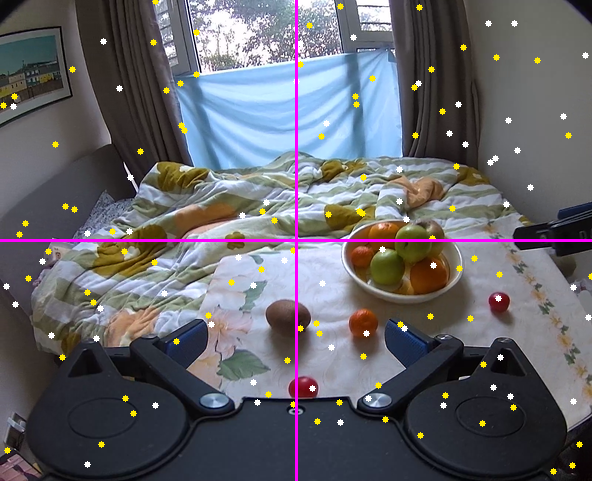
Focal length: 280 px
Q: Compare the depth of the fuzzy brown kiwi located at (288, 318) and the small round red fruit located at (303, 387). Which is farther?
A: the fuzzy brown kiwi
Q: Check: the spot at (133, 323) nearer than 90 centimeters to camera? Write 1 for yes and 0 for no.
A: 1
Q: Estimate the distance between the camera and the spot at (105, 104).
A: ~115.2 centimeters
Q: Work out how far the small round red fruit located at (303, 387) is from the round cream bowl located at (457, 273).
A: ~27.3 centimeters
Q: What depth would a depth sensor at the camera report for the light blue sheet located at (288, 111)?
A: ~143.1 centimeters
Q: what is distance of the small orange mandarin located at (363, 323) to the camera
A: ~32.7 centimeters
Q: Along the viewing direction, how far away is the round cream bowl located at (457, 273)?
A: ~36.2 centimeters
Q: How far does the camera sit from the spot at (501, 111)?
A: ~88.1 centimeters
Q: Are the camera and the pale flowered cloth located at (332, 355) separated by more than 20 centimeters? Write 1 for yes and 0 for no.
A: 1
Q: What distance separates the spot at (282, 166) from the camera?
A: ~130.5 centimeters
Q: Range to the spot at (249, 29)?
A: ~114.5 centimeters
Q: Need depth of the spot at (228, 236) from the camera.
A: ~85.8 centimeters
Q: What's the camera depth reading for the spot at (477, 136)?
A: ~116.2 centimeters
